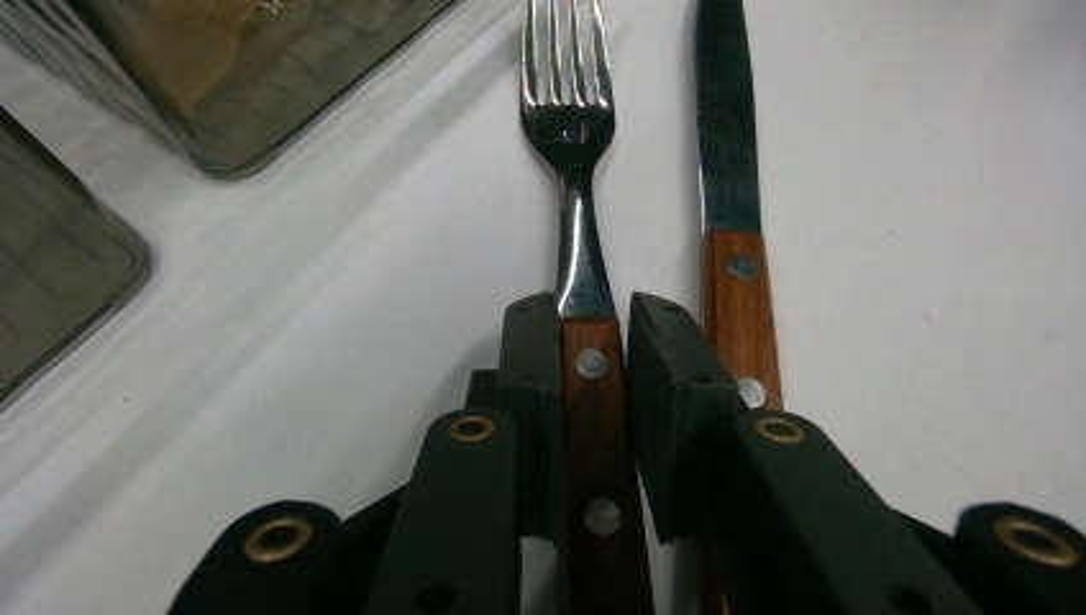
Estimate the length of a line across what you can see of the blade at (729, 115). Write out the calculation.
Real size ≈ 1.4 cm
Edges: (697, 117), (753, 114)
Size in pixels = √((753 − 697)² + (117 − 114)²) = 56 px
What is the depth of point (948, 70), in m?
0.155
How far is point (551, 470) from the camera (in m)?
0.074
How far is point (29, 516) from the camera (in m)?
0.100
